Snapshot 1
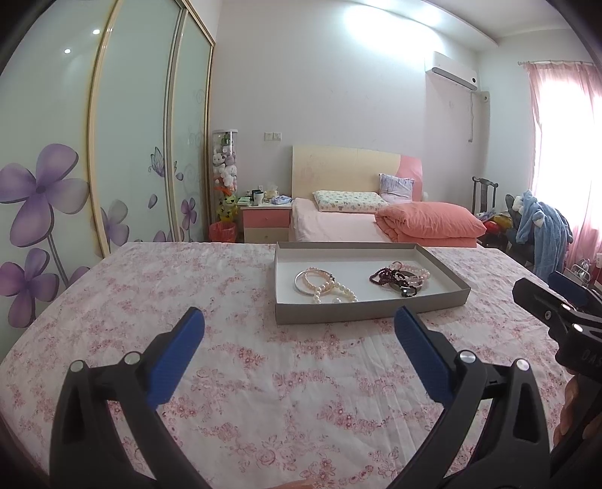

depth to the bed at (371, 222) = 1.8 m.
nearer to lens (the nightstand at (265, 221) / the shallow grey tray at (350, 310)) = The shallow grey tray.
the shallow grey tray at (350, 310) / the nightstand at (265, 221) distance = 1.9 m.
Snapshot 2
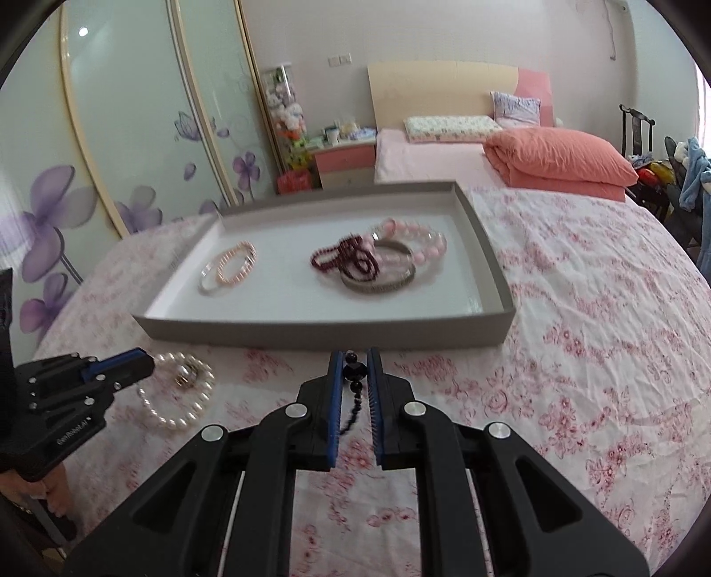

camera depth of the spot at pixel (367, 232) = 0.3 m.
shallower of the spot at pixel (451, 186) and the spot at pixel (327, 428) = The spot at pixel (327, 428).
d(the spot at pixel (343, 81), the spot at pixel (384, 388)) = 2.3 m.
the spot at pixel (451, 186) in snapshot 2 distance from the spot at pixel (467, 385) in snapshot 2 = 0.2 m.
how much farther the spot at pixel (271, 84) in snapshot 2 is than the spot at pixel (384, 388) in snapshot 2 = 1.5 m.
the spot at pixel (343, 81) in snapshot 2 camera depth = 1.7 m.
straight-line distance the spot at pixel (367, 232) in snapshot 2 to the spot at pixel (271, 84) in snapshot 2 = 2.1 m.
